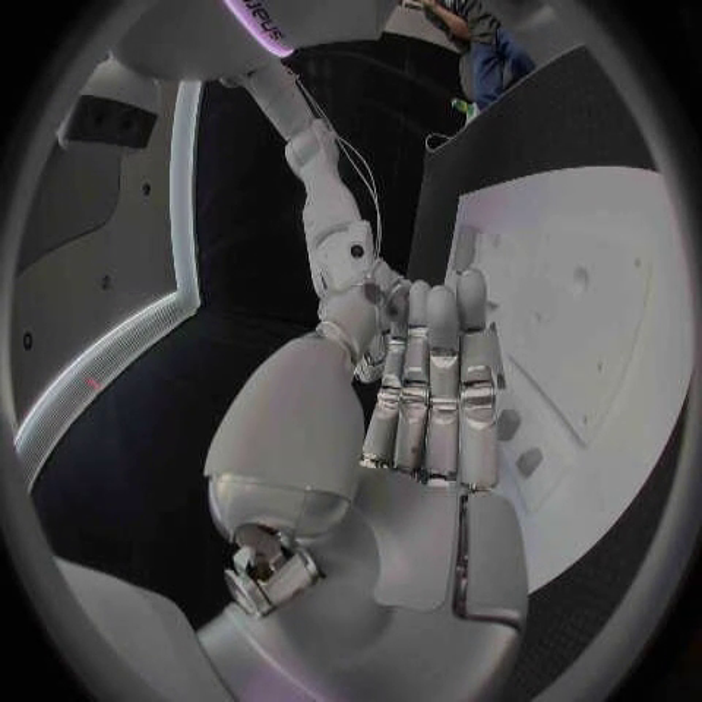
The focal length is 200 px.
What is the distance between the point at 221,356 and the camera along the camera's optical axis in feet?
4.578

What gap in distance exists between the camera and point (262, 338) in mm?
1671

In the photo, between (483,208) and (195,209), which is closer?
(483,208)

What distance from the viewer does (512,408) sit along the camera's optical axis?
0.542 feet

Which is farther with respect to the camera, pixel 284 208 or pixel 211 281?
pixel 211 281

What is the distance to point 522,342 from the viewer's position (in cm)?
16.0

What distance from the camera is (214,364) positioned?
1302 mm

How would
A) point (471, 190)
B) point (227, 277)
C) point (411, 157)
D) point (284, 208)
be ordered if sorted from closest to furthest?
point (471, 190)
point (411, 157)
point (284, 208)
point (227, 277)

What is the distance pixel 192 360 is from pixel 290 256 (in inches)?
40.20

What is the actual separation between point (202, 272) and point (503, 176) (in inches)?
92.93

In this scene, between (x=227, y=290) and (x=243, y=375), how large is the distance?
91.5 centimetres

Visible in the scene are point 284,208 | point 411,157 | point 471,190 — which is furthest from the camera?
point 284,208

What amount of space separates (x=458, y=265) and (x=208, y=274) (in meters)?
2.217

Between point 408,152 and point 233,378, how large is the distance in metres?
1.589

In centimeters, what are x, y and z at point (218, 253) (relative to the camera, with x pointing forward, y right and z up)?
(153.1, -124.7, 73.2)

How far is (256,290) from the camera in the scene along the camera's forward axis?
1688 mm

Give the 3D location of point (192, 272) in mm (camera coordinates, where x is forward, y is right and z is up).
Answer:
(1638, -1681, 667)

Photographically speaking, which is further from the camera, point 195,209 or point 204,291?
point 204,291

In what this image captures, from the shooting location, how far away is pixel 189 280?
1.636m

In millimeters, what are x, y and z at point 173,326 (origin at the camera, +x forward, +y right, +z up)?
(1565, -1846, 211)

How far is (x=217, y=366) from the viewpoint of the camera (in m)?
1.302

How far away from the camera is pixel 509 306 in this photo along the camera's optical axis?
0.184 metres

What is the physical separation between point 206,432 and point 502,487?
48.83 inches
